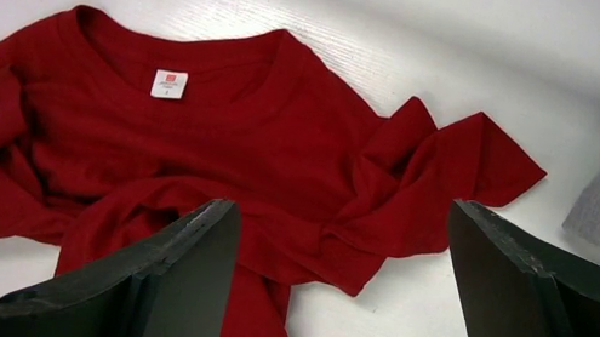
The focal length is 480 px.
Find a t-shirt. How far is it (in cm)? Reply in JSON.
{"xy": [76, 160], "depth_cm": 35.9}
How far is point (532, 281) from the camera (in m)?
0.083
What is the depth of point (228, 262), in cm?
14.1
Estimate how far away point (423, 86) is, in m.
0.379
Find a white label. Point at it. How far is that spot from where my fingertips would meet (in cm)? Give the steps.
Where the fingertips would meet: pixel (341, 210), depth ≈ 14.9 cm
White label: pixel (169, 84), depth ≈ 38.4 cm
Forward = object depth - fingertip depth = 38.4 - 14.9 = 23.5 cm
Right of the fingertips ≈ -13.9 cm
Down from the fingertips ≈ -6.8 cm
Straight-line distance = √(forward² + right² + down²) = √(23.5² + (-13.9)² + (-6.8)²) = 28.1 cm
